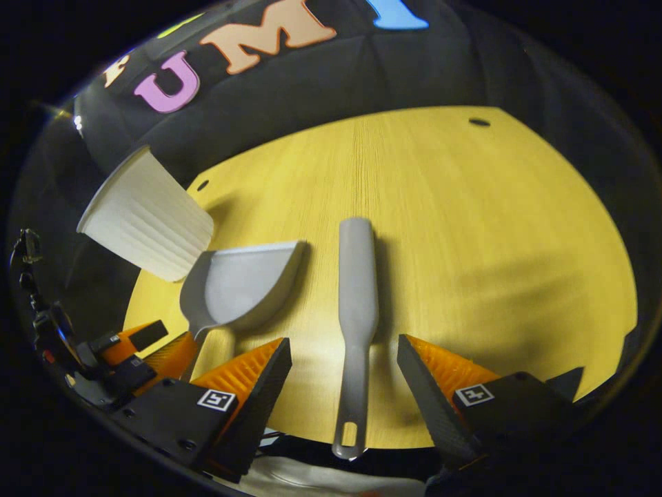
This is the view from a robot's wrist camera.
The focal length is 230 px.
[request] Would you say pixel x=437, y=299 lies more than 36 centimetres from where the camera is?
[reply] No
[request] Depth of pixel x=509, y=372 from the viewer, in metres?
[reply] 0.113 metres
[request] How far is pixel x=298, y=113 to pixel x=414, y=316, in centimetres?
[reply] 51.2 centimetres
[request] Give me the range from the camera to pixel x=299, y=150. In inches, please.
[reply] 16.0 inches
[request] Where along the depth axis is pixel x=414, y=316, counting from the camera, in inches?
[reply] 6.9 inches
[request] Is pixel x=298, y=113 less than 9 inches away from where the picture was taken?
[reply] No
